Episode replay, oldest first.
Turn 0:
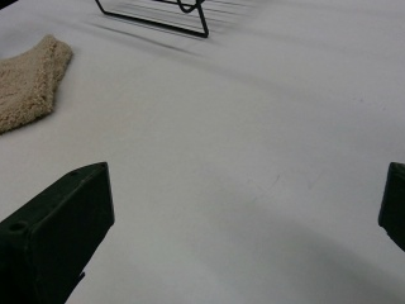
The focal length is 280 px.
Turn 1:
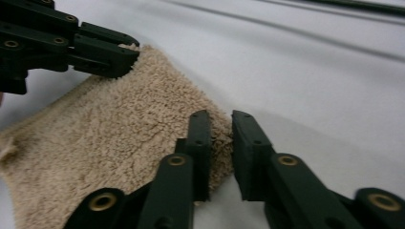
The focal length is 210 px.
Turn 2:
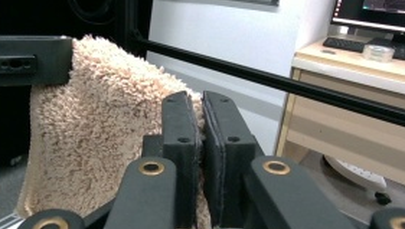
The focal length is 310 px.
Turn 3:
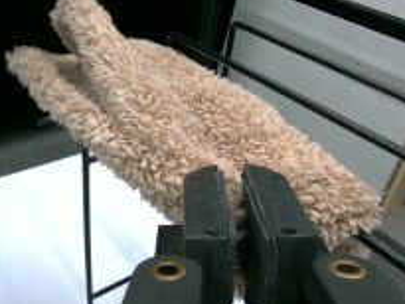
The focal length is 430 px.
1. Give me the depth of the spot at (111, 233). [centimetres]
46.7 cm
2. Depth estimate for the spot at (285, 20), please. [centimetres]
160.4 cm
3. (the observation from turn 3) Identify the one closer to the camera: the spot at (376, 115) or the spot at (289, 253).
the spot at (289, 253)
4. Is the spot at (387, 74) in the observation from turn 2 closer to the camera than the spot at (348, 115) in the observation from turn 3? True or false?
true
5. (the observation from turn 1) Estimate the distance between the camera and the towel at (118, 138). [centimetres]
10.8 cm
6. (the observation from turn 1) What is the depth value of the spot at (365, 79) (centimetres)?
10.4 cm
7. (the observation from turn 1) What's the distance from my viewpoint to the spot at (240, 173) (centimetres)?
7.9 cm
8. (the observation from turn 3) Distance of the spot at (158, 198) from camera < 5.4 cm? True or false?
false
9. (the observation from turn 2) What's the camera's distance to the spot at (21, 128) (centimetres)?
157.9 cm
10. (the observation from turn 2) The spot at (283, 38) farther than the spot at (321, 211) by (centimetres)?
125.3 cm
